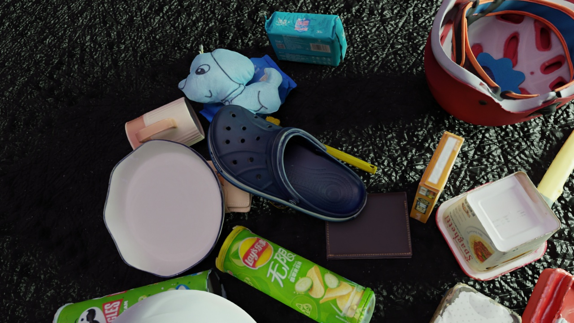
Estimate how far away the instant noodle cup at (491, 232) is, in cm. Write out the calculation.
Edges: (450, 249), (548, 205)
Real size ~ 13.5 cm
Size in pixels = sqrt((548 - 450)**2 + (249 - 205)**2) = 107 px
Focal length ~ 410 px
Depth = focal length * real size / size in pixels = 410 * 13.5 / 107 = 51.7 cm
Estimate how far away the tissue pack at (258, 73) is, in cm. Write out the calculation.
Edges: (208, 121), (271, 58)
Real size ~ 15.3 cm
Size in pixels = sqrt((271 - 208)**2 + (121 - 58)**2) = 89 px
Depth = focal length * real size / size in pixels = 410 * 15.3 / 89 = 70.5 cm
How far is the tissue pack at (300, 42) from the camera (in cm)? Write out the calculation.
Edges: (268, 36), (346, 41)
Real size ~ 13.4 cm
Size in pixels = sqrt((346 - 268)**2 + (41 - 36)**2) = 78 px
Depth = focal length * real size / size in pixels = 410 * 13.4 / 78 = 70.4 cm
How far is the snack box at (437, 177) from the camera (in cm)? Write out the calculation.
Edges: (456, 135), (414, 218)
Real size ~ 12.2 cm
Size in pixels = sqrt((456 - 414)**2 + (218 - 135)**2) = 93 px
Depth = focal length * real size / size in pixels = 410 * 12.2 / 93 = 53.8 cm
